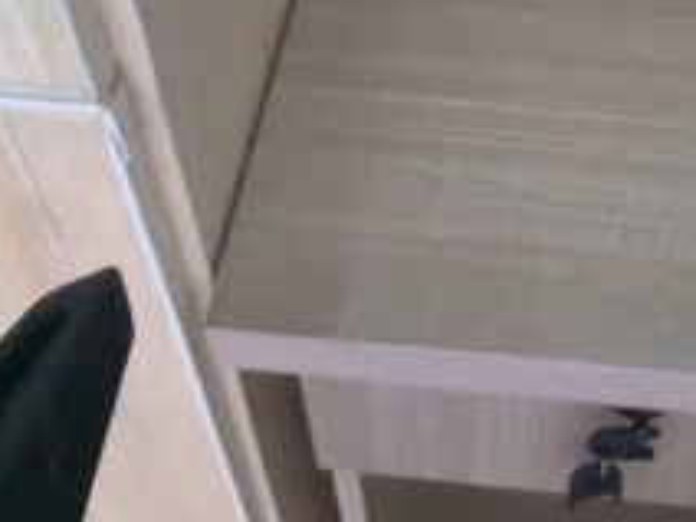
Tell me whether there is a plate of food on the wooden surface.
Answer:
No, there is no plate of food on the wooden surface.
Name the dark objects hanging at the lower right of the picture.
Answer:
Keys
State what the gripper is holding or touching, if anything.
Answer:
Nothing
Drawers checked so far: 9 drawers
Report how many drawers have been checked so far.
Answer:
9 drawers have been checked so far.
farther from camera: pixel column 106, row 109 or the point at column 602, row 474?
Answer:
The point at column 602, row 474.
